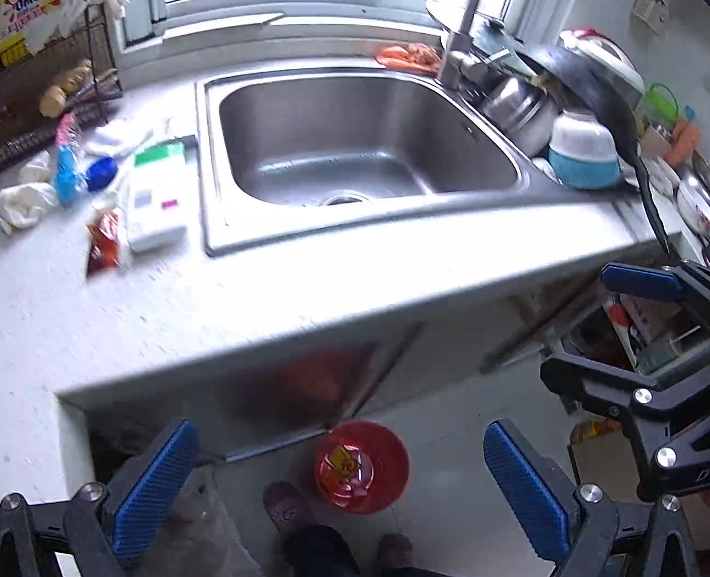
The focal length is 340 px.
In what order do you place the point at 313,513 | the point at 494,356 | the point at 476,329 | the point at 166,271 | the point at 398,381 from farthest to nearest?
1. the point at 494,356
2. the point at 313,513
3. the point at 398,381
4. the point at 476,329
5. the point at 166,271

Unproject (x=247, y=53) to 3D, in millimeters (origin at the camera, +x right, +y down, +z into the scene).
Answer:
(-185, -431, 475)

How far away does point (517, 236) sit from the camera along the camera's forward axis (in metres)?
0.318

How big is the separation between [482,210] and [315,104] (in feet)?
1.216

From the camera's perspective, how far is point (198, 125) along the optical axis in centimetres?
35.1

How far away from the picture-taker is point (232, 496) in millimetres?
735

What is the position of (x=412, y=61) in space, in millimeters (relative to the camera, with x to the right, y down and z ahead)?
(116, -447, 545)

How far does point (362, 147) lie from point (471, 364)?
2.001 feet

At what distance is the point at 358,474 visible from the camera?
0.786m

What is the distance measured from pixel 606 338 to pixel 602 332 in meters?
0.024

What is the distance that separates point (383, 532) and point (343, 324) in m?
0.819

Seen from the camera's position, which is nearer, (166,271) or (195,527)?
(166,271)

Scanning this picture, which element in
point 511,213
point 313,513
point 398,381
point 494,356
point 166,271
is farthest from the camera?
point 494,356

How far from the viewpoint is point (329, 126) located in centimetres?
57.6

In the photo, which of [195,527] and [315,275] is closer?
[315,275]

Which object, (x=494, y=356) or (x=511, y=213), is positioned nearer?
(x=511, y=213)

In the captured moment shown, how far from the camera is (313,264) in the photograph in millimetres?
257

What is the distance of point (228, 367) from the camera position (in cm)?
22.3

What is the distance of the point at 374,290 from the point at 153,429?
0.317 metres

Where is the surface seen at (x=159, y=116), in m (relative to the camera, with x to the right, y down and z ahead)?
(-0.266, -0.249, 0.366)

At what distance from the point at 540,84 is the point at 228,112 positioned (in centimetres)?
58.1

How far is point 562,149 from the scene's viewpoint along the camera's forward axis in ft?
1.347

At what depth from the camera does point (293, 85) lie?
48.3 centimetres
